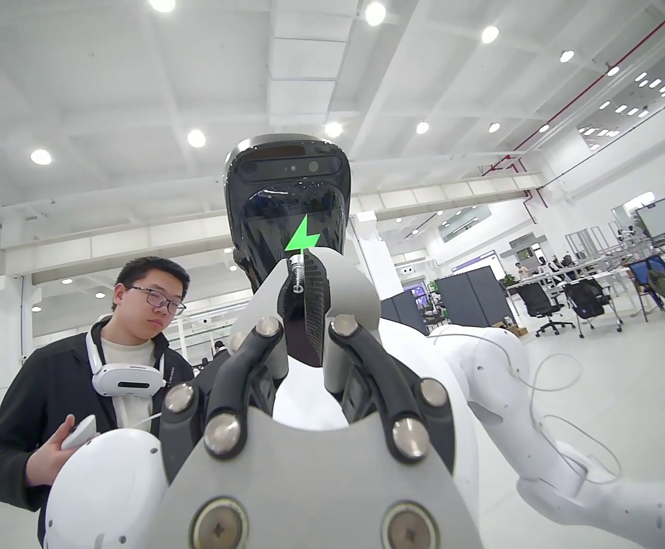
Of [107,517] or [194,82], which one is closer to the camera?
[107,517]

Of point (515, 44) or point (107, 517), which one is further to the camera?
point (515, 44)

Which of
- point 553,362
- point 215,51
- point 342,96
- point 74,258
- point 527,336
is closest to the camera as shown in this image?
point 553,362

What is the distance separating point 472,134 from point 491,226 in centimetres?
239.6

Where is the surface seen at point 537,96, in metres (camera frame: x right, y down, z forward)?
(4.113, -3.210, 4.295)

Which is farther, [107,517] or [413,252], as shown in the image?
[413,252]

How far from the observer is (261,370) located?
80mm

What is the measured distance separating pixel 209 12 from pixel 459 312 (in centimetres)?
483.5

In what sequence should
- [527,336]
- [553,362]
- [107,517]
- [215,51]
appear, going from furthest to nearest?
[527,336]
[215,51]
[553,362]
[107,517]

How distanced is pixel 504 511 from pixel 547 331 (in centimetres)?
296.6

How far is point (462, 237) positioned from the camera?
20.917ft

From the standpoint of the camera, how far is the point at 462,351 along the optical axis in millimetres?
339

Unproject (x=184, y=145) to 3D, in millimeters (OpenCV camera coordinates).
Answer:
(-2081, -1845, 3760)

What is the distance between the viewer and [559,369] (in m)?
2.44

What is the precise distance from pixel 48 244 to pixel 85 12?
386.9 cm

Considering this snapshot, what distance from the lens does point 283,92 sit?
3464 mm

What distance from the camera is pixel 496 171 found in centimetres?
635.6

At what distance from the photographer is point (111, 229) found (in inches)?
179.01

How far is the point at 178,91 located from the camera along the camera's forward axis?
3.16 m

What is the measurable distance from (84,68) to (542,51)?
641.7 cm

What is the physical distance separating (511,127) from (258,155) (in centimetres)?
690.7

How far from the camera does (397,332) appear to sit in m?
0.32

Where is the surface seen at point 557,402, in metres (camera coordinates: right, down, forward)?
(2.077, 1.186, 1.995)
